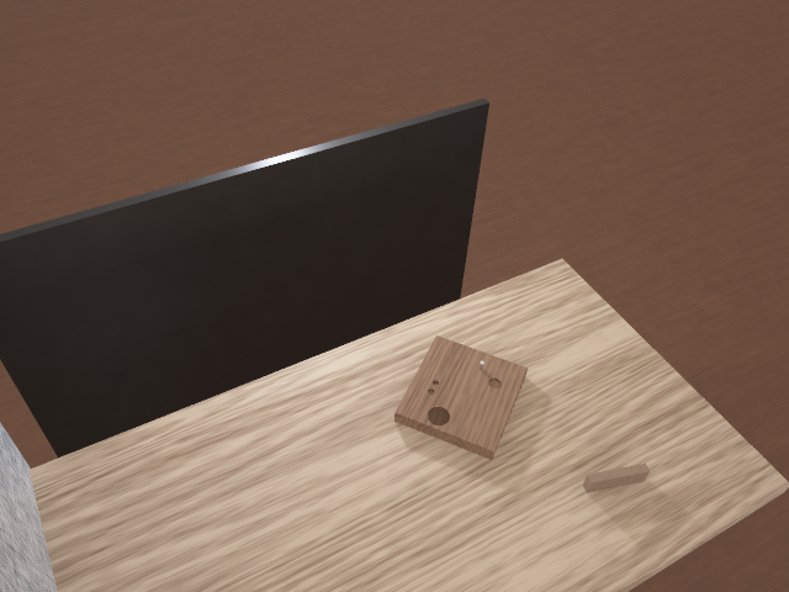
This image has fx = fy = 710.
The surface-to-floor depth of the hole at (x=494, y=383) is 7 millimetres.
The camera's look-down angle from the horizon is 47 deg.
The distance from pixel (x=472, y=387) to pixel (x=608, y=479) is 251 millimetres.
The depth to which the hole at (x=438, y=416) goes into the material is 20 millimetres.
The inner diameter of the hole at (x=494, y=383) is 21 millimetres.
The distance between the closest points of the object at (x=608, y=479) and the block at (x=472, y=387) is 139 millimetres.
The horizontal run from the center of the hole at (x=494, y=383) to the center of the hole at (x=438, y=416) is 117 millimetres.
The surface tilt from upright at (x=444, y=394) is 90 deg.
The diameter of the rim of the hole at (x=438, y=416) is 36 millimetres.
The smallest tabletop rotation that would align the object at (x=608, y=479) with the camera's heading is 75 deg.
